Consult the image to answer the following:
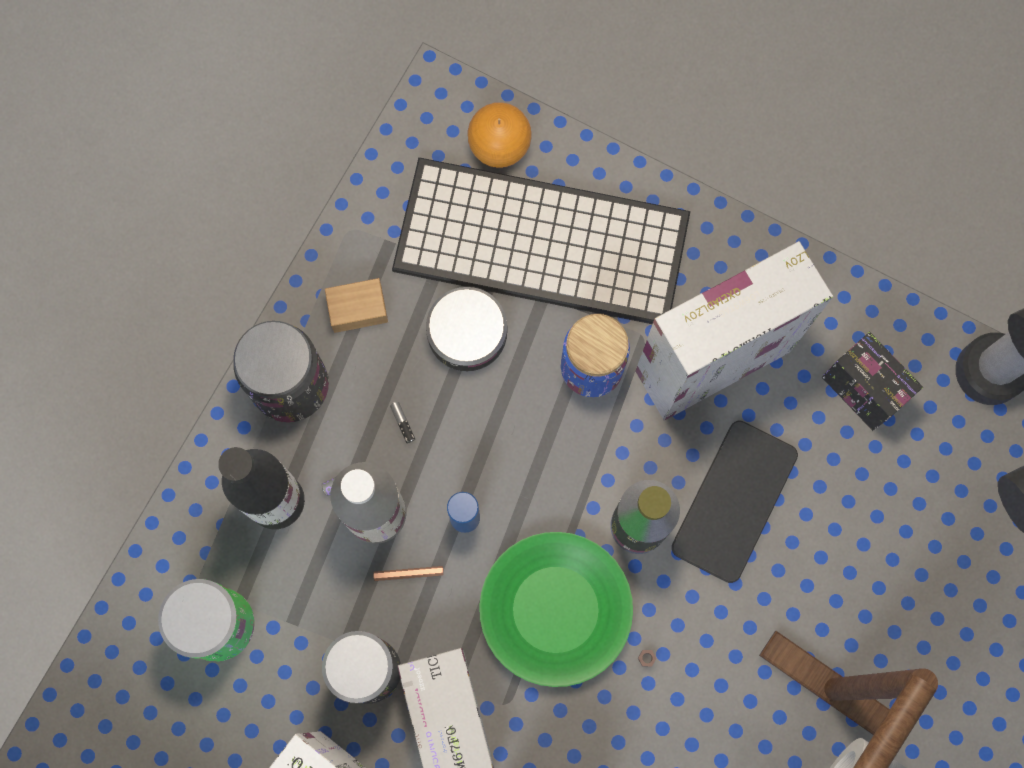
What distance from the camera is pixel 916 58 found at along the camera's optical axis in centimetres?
264.5

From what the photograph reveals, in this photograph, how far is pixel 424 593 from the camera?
1.497 m

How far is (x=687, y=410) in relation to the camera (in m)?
1.539

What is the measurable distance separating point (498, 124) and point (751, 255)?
30.7cm

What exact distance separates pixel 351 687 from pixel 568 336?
0.399 meters

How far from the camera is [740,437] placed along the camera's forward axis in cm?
152.5

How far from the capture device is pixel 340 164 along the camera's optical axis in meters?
2.598

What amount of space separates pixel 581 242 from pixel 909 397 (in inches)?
14.83

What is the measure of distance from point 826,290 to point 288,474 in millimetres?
541

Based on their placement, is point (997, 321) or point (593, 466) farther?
point (997, 321)

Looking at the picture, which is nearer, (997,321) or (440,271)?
(440,271)

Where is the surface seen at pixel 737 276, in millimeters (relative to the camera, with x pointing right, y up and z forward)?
(208, 99, 1348)

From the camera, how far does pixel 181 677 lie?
1478 mm

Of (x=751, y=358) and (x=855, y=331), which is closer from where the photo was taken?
(x=751, y=358)

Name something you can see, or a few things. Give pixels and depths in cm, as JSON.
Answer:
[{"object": "box", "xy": [871, 381], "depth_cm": 147.0}, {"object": "cylinder", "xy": [463, 512], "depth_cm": 143.4}]

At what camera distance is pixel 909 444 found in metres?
1.532

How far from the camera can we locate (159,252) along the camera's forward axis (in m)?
2.561

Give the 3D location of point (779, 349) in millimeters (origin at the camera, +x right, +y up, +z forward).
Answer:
(273, 35, 1488)
